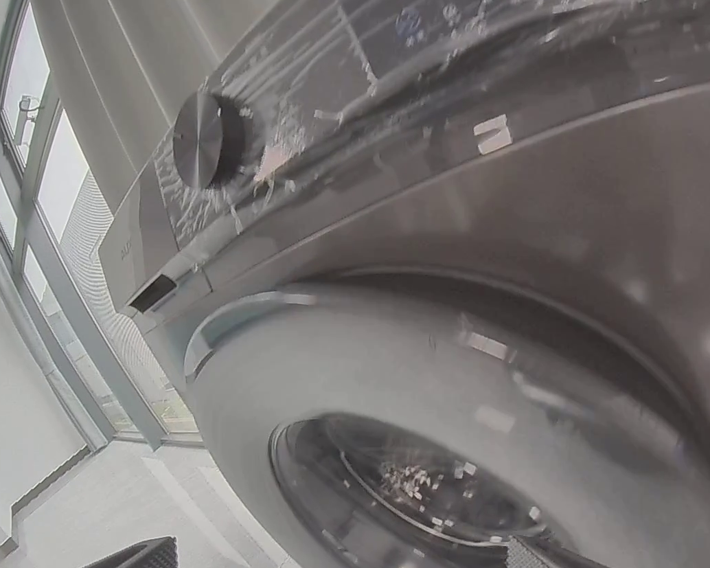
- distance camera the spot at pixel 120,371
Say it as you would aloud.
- Two hundred fourteen centimetres
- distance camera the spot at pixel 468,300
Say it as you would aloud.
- Seventeen centimetres
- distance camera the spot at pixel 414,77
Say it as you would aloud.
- Thirteen centimetres
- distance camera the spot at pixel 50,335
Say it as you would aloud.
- Two hundred sixty-seven centimetres
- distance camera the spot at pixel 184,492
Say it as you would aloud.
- One hundred thirty-nine centimetres
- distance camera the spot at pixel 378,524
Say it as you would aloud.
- Thirty-eight centimetres
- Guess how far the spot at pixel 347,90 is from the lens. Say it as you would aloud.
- Fifteen centimetres
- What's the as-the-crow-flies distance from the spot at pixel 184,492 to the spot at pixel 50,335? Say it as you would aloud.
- Two hundred forty-eight centimetres
